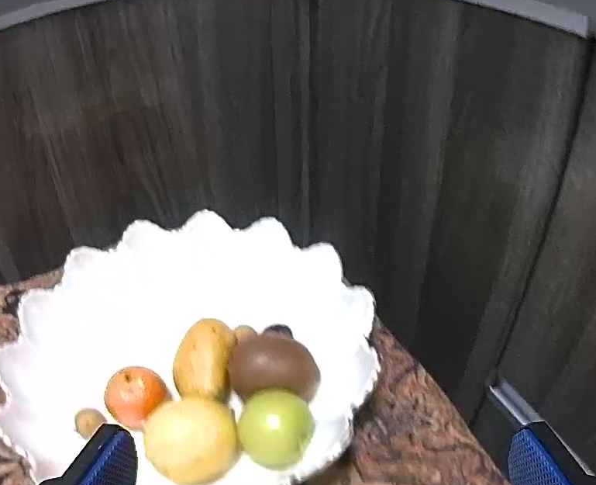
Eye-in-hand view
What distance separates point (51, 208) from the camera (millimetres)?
534 millimetres

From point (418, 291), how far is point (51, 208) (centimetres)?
44.3 centimetres

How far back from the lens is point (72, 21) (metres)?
0.435 metres

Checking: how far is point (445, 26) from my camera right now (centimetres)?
34.5 centimetres

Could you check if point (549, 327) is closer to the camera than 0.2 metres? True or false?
false

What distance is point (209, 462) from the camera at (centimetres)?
26.5 centimetres

